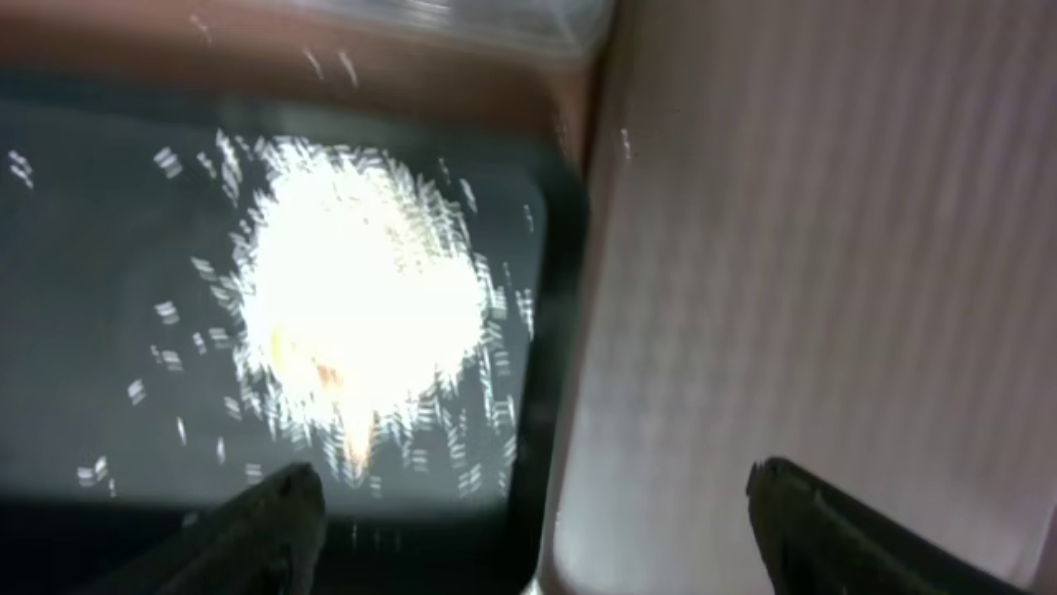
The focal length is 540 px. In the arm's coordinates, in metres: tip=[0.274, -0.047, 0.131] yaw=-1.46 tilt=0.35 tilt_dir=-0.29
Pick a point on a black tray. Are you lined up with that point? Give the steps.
Black tray: pixel (108, 223)
Going straight down, the gripper lands at: (485, 332)
Offset right in the image ~ -0.147 m
Offset up in the image ~ 0.046 m
Image right, in the arm's axes = (cos(yaw), sin(yaw)) = (cos(-1.46), sin(-1.46)) = (0.111, -0.994)
Image up, in the arm's axes = (-sin(yaw), cos(yaw)) = (0.994, 0.111)
Move = offset right * image right + offset up * image up = -0.147 * (0.111, -0.994) + 0.046 * (0.994, 0.111) = (0.029, 0.151) m
Target = tip + move = (0.274, -0.047) + (0.029, 0.151) = (0.303, 0.104) m
Distance to move = sqrt(0.029**2 + 0.151**2) = 0.154 m
Lined up (within 0.02 m)? 0.154 >= 0.02, so no
